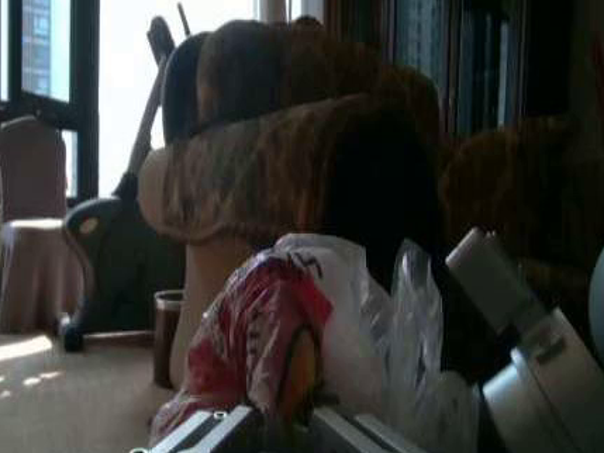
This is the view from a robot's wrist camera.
How far is the spot at pixel <289, 79> from me, looking through this camera? (Unit: meters)
Answer: 1.44 meters
Need depth of the spot at pixel <95, 297> from the camera. (Unit: meters)
Answer: 2.09 meters
Now find how far the spot at pixel <95, 297> is from the spot at pixel <148, 388>. (Unit: meters)
Answer: 0.67 meters
How far back from the lens is the spot at pixel <597, 200>? (Unit: meters)
Answer: 1.30 meters
The spot at pixel <26, 349> to the spot at pixel <289, 79>, how far? (Unit: meters)
Answer: 1.47 meters
